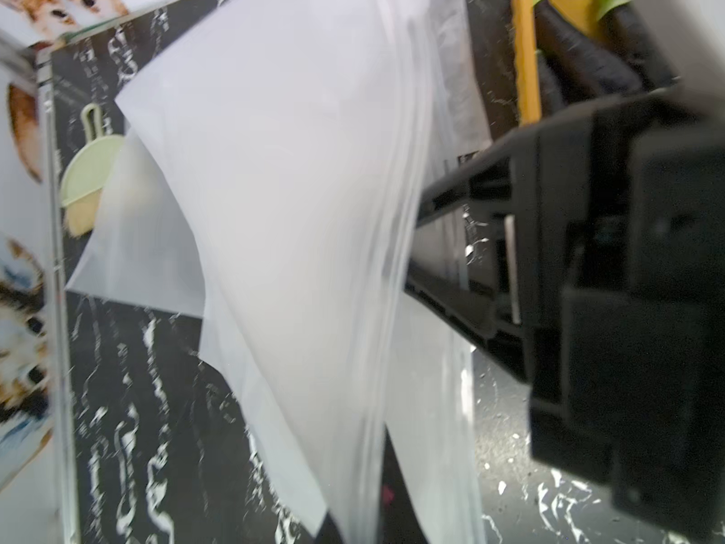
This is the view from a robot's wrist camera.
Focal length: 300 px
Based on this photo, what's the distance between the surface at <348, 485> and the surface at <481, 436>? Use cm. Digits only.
26.4
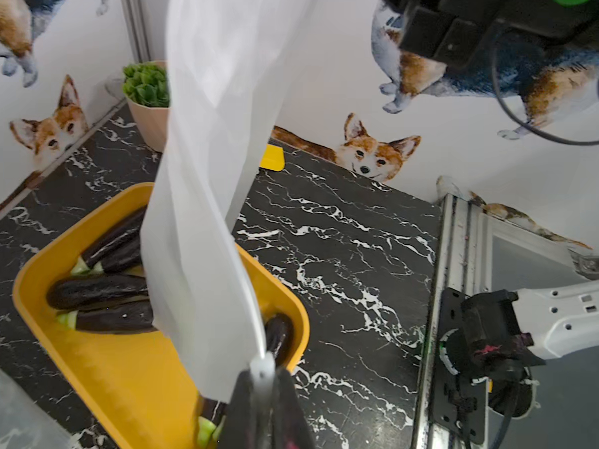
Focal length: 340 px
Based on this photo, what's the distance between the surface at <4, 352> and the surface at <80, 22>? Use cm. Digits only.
50.8
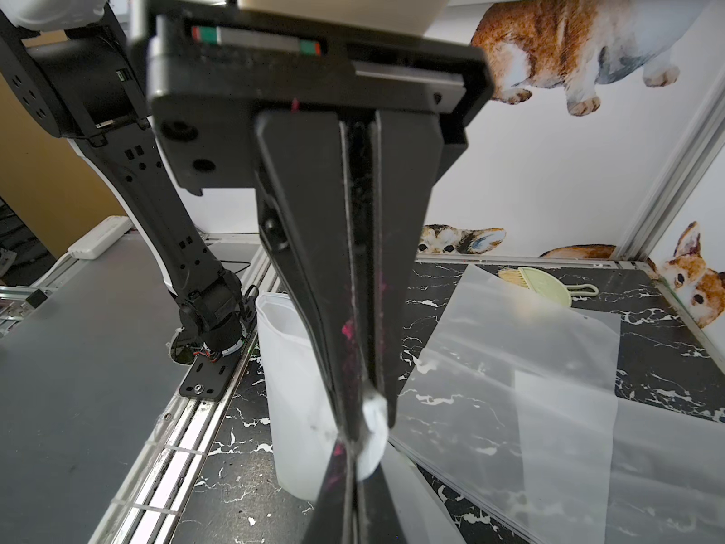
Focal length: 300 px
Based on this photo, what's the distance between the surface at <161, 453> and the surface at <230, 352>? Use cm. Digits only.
15.1
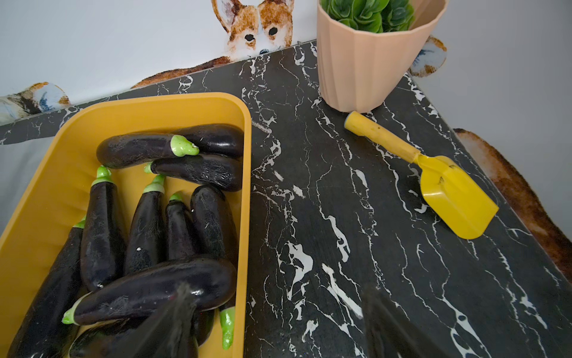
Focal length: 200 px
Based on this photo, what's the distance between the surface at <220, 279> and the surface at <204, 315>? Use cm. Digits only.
5.5
